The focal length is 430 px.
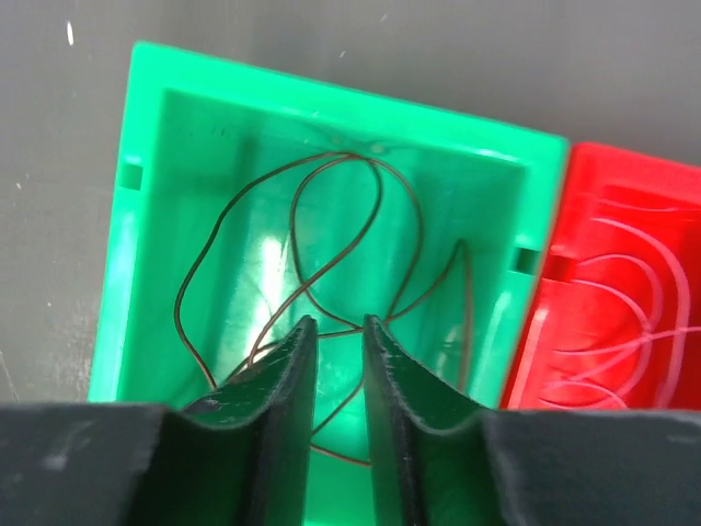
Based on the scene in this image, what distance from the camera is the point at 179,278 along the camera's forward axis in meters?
0.151

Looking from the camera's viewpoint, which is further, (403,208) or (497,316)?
(403,208)

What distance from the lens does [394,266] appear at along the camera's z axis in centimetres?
19.7

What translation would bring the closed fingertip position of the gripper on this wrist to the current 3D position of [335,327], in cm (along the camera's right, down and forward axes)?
(-0.3, 0.8, 5.2)

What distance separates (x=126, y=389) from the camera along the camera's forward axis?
12.8 cm

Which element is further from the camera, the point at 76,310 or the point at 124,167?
the point at 76,310

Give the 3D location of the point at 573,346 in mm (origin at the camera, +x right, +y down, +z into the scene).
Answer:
(106, 38, 202)

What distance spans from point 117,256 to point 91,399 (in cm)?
4.4

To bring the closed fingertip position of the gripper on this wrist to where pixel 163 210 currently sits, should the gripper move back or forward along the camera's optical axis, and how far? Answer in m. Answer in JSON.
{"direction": "back", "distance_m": 0.022}

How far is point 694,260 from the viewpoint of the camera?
0.192 metres

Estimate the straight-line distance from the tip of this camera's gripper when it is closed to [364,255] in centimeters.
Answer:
5.4

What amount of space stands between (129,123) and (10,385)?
174 millimetres

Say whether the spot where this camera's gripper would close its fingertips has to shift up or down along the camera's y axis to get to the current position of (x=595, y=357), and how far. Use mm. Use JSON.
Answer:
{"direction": "down", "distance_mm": 23}

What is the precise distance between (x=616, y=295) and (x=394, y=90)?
5.44 inches

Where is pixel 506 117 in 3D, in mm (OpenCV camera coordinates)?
(70, -66, 190)

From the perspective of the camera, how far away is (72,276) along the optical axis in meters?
0.201

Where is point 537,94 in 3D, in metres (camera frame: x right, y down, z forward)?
(0.083, -0.076, 0.189)

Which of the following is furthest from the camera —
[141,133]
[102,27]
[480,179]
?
[102,27]

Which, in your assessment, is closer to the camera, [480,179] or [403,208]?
[480,179]

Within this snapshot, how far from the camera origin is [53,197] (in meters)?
0.195

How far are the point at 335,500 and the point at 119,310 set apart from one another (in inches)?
4.89

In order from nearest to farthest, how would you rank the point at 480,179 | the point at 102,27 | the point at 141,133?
the point at 141,133 < the point at 480,179 < the point at 102,27

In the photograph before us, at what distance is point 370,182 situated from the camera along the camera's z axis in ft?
0.626

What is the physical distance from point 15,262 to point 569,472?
241 millimetres

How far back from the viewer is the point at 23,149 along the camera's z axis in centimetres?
19.2

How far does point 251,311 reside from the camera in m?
0.200

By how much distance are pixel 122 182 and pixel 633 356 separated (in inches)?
8.80
